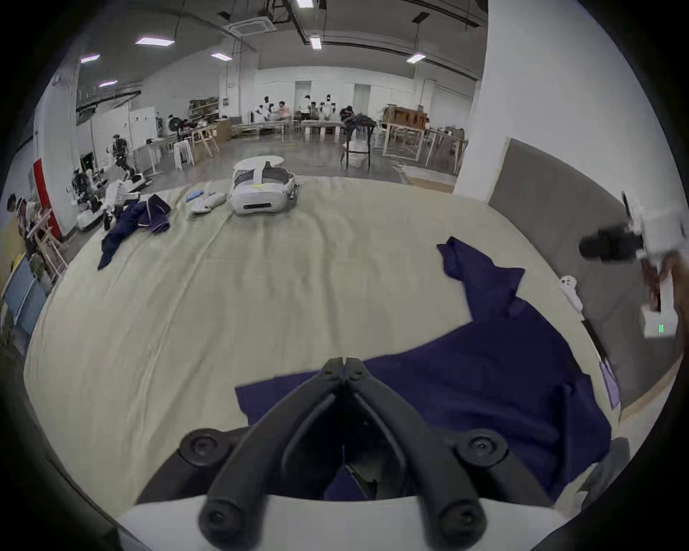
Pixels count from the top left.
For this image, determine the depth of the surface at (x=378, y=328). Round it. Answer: 29 cm
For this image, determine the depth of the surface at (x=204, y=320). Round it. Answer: 26 cm
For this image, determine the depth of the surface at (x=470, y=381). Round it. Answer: 22 cm
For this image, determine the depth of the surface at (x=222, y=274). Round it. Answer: 33 cm
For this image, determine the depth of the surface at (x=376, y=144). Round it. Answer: 419 cm
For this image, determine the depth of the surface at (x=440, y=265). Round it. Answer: 41 cm
